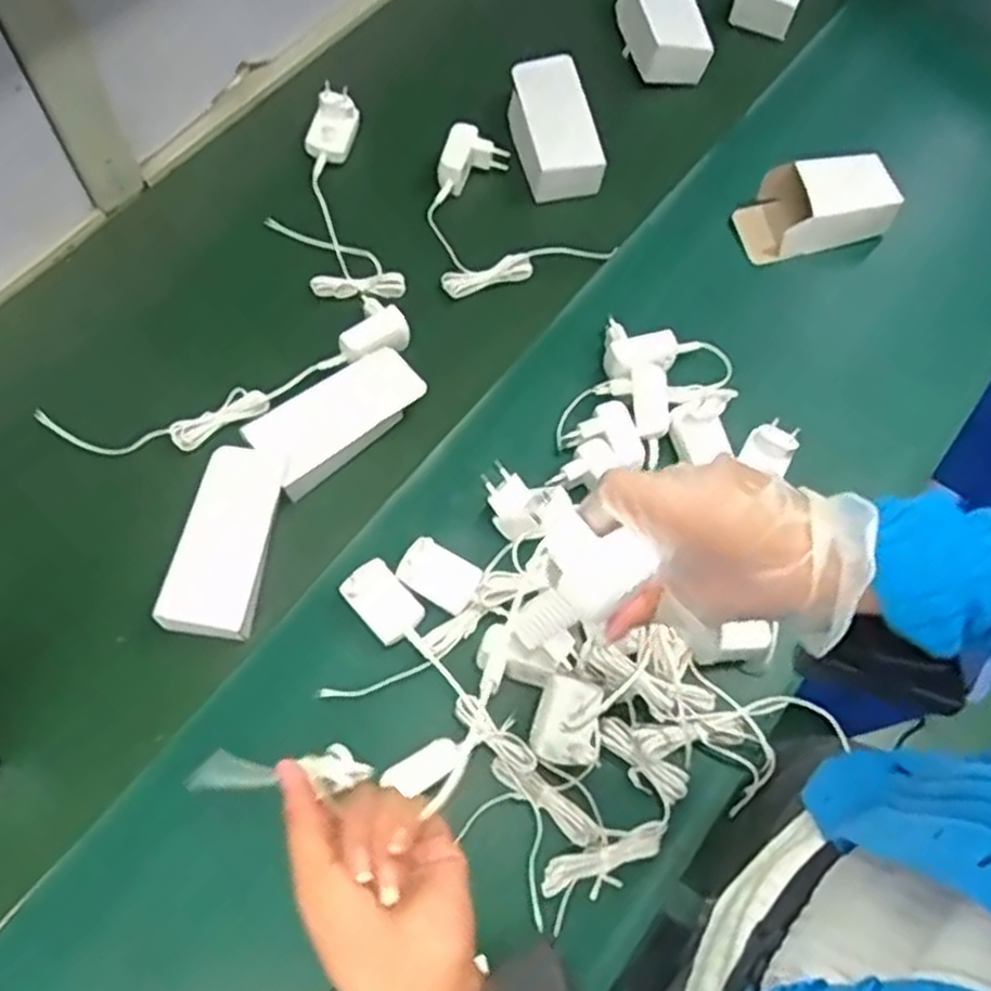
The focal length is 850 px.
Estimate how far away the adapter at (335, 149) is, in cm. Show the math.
Edge pixels: (318, 94), (377, 310)
Physical span ≈ 21.2 cm
Apparent span = sqrt((377 - 318)^2 + (310 - 94)^2) = 224 px
Distance = focal length * physical span / apparent span = 850 * 21.2 / 224 = 80.4 cm
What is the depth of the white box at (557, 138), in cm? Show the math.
Edge pixels: (527, 60), (573, 198)
Physical span ≈ 14.4 cm
Apparent span = sqrt((573 - 527)^2 + (198 - 60)^2) = 145 px
Distance = focal length * physical span / apparent span = 850 * 14.4 / 145 = 84.4 cm
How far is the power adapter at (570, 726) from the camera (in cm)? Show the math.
Edge pixels: (565, 675), (565, 766)
Physical span ≈ 6.4 cm
Apparent span = 766 - 675 = 91 px
Distance = focal length * physical span / apparent span = 850 * 6.4 / 91 = 59.8 cm
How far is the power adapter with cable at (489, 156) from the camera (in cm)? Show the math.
Edge pixels: (454, 123), (605, 261)
Physical span ≈ 19.6 cm
Apparent span = sqrt((605 - 454)^2 + (261 - 123)^2) = 205 px
Distance = focal length * physical span / apparent span = 850 * 19.6 / 205 = 81.3 cm
